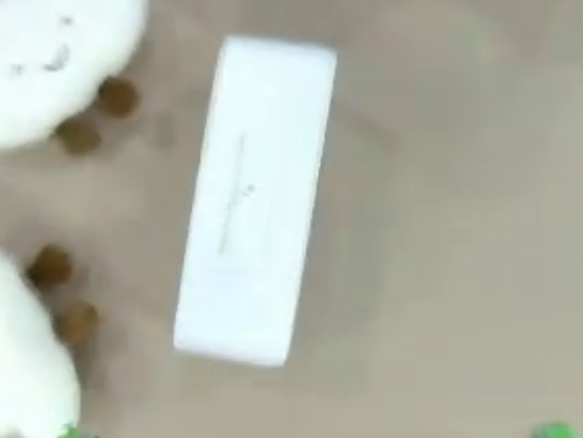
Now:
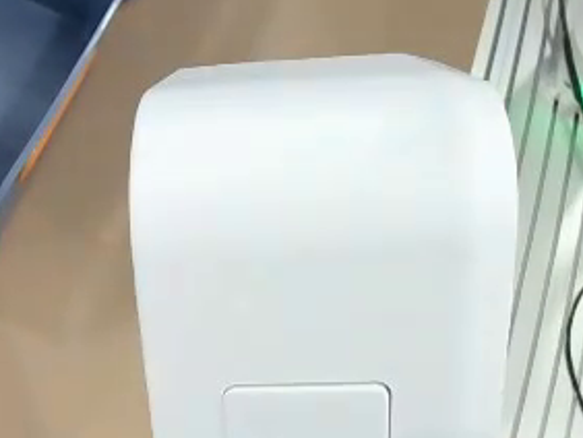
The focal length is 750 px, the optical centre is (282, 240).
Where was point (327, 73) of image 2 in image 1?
moved
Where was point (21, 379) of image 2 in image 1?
[493, 82]
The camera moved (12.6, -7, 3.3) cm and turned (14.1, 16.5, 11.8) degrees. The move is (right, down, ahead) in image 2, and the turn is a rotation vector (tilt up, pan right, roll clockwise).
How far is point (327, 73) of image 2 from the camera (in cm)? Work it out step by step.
In image 1: it moved, so can't triangulate
Estimated depth ~ 9.0 cm
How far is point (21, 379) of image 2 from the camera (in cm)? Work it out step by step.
In image 1: (493, 82)
Lens distortion: too large to triangulate
Estimated depth ~ 37.8 cm
